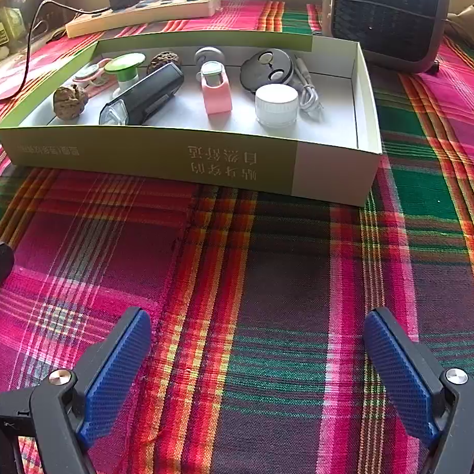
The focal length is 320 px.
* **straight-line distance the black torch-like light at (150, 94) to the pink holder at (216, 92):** 4.5 centimeters
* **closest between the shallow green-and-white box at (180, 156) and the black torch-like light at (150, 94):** The shallow green-and-white box
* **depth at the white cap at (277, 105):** 18.1 centimeters
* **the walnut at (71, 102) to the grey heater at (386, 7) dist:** 27.3 centimeters
